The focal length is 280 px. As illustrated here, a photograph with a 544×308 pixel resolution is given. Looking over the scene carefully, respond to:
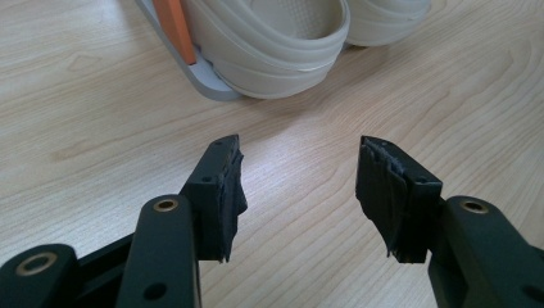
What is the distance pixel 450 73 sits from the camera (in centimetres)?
27.8

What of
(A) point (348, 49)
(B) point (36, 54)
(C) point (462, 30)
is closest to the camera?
(B) point (36, 54)

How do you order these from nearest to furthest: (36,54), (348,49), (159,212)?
(159,212) → (36,54) → (348,49)

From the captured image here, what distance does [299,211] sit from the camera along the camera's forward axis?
0.18m

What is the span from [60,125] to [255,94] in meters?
0.12

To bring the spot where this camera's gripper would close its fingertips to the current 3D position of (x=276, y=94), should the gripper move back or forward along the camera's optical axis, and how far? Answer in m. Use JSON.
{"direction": "forward", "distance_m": 0.067}

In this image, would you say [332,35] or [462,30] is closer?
[332,35]

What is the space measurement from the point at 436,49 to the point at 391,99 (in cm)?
10.3

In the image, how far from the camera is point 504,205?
0.736 feet

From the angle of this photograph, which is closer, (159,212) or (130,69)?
(159,212)

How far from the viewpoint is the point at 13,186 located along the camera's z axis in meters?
0.15

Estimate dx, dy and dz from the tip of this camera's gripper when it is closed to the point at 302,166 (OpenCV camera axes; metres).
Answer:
(0.011, 0.006, 0.081)

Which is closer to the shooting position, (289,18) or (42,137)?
(42,137)

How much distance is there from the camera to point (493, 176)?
0.23 m

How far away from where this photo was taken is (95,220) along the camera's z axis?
14.9 cm

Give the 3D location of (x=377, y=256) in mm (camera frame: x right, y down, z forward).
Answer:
(68, 66, 180)

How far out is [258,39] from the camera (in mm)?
151

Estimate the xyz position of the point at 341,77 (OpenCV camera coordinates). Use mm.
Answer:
(60, -65, 238)

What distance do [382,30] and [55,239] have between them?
0.25 meters

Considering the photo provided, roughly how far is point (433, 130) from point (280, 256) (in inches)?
6.81

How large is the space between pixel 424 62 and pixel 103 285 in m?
0.31

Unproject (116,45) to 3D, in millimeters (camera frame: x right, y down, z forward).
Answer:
(-111, -77, 196)

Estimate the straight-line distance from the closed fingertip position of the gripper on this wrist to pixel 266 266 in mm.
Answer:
81

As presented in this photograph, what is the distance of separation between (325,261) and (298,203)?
0.04 metres

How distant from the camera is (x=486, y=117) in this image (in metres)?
0.26

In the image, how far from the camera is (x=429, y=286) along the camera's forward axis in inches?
7.06

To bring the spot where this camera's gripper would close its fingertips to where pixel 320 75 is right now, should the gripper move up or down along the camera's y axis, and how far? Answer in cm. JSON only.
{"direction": "up", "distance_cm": 5.2}
